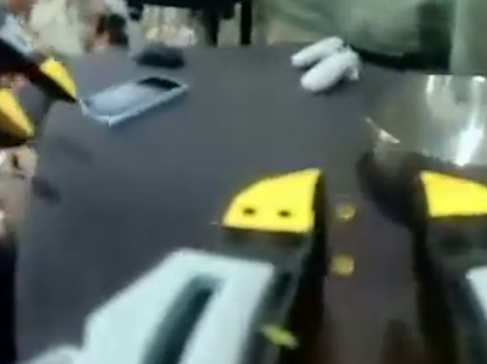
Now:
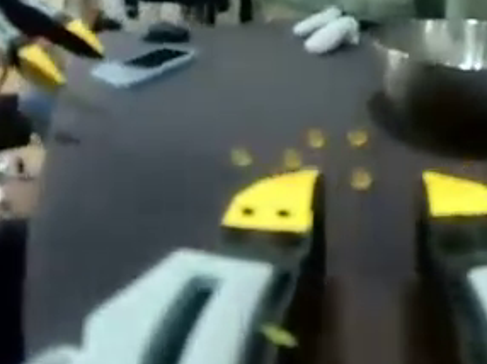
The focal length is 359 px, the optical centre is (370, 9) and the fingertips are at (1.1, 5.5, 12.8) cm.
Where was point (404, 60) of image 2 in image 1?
[394, 145]
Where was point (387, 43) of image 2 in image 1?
[381, 117]
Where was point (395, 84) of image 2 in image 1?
[387, 164]
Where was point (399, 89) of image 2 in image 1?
[390, 161]
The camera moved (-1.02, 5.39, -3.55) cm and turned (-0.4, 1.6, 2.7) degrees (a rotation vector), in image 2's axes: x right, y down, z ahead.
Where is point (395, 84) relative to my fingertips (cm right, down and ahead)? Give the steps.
Match in image 1: (387, 164)
Lens distortion: too large to triangulate
Depth by eye ≈ 30.4 cm
Right of the camera = (x - centre x) * depth / focal length = (395 - 370) * 30.4 / 359 = 2.1 cm
Down from the camera = (y - centre y) * depth / focal length = (84 - 9) * 30.4 / 359 = 6.4 cm
Offset = (right, down, depth) - fingertips = (2.1, 6.4, 30.4) - (1.1, 5.5, 12.8) = (1.0, 0.9, 17.6) cm
Is that point where the fingertips would close? no
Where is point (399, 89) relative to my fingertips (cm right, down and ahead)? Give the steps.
Match in image 1: (390, 161)
Lens distortion: too large to triangulate
Depth by eye ≈ 30.4 cm
Right of the camera = (x - centre x) * depth / focal length = (399 - 370) * 30.4 / 359 = 2.5 cm
Down from the camera = (y - centre y) * depth / focal length = (89 - 9) * 30.4 / 359 = 6.8 cm
Offset = (right, down, depth) - fingertips = (2.5, 6.8, 30.4) - (1.1, 5.5, 12.8) = (1.4, 1.3, 17.6) cm
Is that point where the fingertips would close? no
